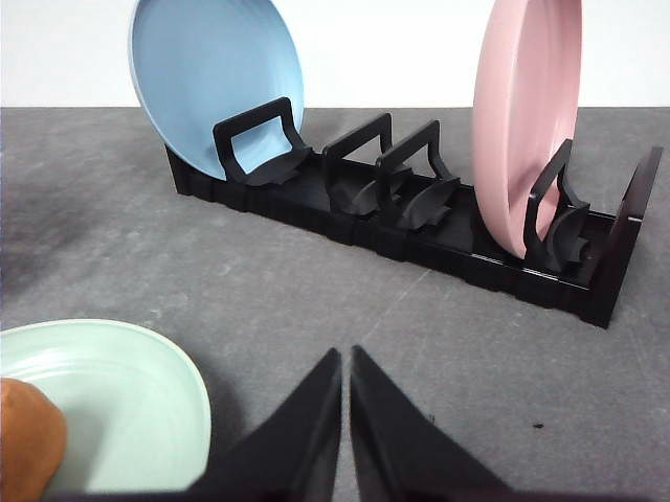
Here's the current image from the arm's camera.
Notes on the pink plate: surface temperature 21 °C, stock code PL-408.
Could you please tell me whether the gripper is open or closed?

Almost fully closed

Let me check the distance from the pink plate @ (523, 119) to the blue plate @ (215, 78). Use a full sentence.

Measured in 3D, the distance from the pink plate @ (523, 119) to the blue plate @ (215, 78) is 29.0 cm.

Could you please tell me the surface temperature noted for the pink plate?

The noted surface temperature of the pink plate is 21 °C.

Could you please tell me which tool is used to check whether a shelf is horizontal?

A spirit level

need distance the spot at pixel (162, 431) to the black rack @ (419, 224)
Use a full sentence.

The distance from the spot at pixel (162, 431) to the black rack @ (419, 224) is 23.5 cm.

Is the distance from the camera to the blue plate @ (215, 78) smaller than the distance from the camera to the black rack @ (419, 224)? Yes or no?

No.

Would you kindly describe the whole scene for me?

A black rack stands on a dark grey surface, holding a blue plate at one end and a pink plate near the other, with empty slots between them. At the lower left is a pale green plate with a rounded orange-brown object on it. The dark fingers of a gripper reach in from the bottom edge, and the background is white.

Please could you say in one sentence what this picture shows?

The picture shows a gripper above a grey surface with a black rack holding a blue plate and a pink plate, and a pale green plate carrying an orange-brown object nearby.

